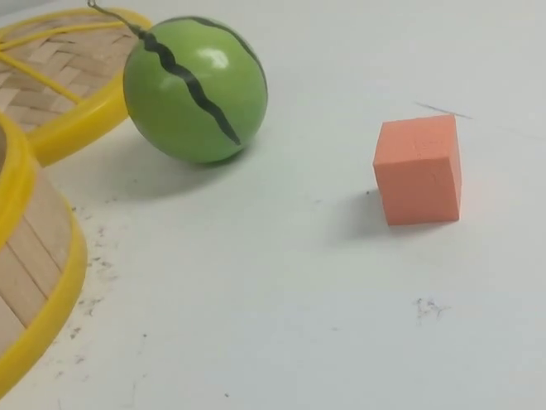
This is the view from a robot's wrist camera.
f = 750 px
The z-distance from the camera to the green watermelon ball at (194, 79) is 367 mm.
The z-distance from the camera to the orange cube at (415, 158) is 315 mm.
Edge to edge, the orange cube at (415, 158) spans 36 mm.
